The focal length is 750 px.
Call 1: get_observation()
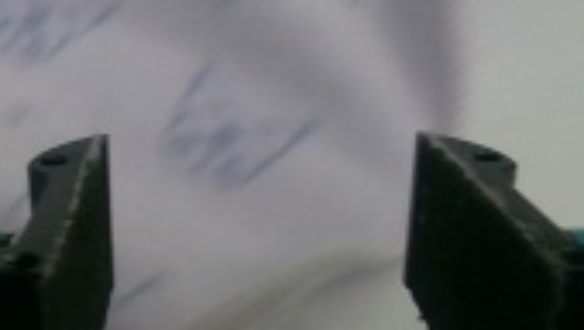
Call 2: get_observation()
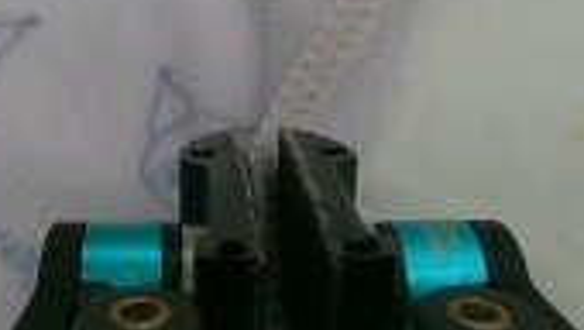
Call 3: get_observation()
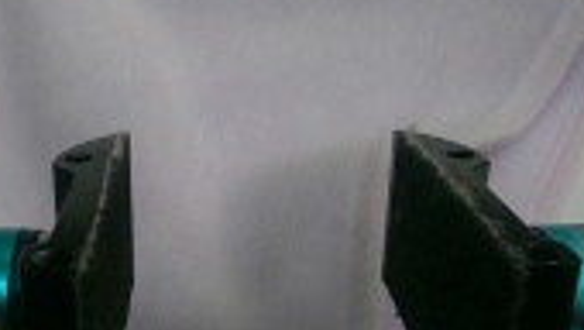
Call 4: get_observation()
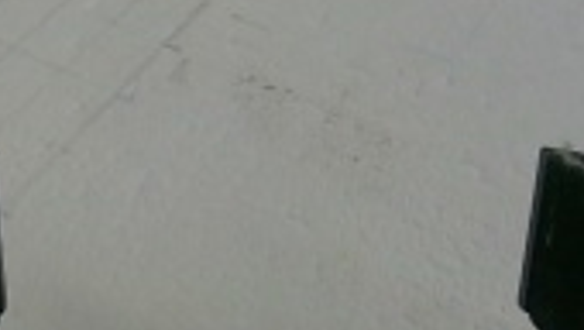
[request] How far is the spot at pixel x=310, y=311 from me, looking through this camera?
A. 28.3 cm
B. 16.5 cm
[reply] B
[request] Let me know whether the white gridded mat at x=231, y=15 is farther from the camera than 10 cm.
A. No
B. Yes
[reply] B
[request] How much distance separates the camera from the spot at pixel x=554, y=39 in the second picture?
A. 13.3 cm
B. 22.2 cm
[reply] A
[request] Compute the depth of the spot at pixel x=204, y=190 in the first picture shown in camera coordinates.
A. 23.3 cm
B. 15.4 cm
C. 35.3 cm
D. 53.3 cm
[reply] B
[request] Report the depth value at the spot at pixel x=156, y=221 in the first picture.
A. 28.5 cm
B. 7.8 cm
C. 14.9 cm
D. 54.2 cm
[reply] C
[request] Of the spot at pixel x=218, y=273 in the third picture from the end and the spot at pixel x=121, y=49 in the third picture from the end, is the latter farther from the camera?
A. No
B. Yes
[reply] B
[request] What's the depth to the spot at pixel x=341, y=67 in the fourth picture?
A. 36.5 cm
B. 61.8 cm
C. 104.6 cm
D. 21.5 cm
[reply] D
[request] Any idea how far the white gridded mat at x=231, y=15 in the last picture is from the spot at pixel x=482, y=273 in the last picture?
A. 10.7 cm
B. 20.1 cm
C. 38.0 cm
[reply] A
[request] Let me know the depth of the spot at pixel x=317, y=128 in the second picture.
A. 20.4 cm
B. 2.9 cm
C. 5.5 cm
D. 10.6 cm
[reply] D
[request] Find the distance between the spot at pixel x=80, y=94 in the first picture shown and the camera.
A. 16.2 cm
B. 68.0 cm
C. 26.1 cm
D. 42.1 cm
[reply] A
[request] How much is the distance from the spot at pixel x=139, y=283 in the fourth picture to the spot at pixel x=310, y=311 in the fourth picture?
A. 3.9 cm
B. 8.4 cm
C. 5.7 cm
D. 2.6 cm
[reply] A
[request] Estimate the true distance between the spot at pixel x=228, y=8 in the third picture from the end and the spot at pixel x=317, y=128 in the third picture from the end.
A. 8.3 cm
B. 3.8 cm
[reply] B
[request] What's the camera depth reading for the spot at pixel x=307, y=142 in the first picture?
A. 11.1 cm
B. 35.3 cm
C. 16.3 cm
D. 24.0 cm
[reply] C
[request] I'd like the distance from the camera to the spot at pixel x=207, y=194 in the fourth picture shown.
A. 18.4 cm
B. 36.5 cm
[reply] A
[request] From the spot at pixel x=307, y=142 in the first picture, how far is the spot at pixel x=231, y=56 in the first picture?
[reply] 2.8 cm
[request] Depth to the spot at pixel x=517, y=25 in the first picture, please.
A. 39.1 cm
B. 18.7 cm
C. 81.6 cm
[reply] B
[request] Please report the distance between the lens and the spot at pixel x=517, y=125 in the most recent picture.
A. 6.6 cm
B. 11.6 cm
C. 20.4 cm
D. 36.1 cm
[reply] C
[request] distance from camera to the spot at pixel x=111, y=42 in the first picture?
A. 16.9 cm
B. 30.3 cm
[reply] A
